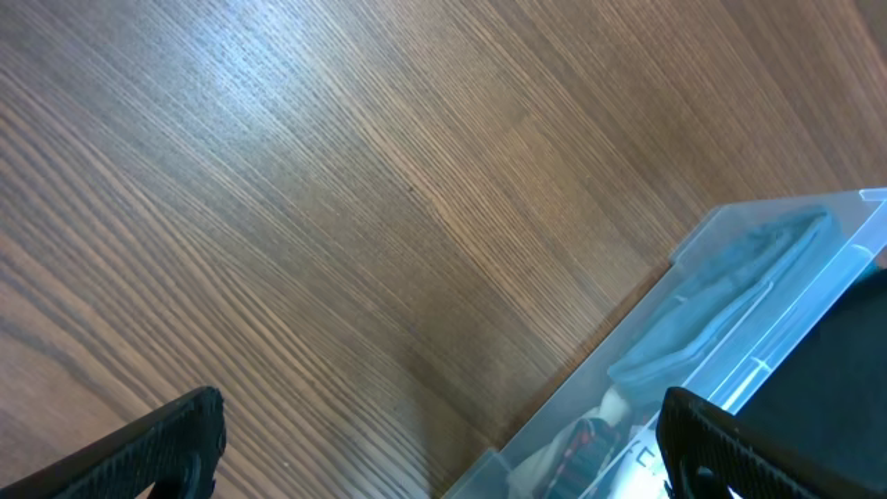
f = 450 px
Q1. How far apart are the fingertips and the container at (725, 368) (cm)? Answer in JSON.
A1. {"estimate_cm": 19.7}

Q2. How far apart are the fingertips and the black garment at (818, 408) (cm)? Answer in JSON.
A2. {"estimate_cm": 28.0}

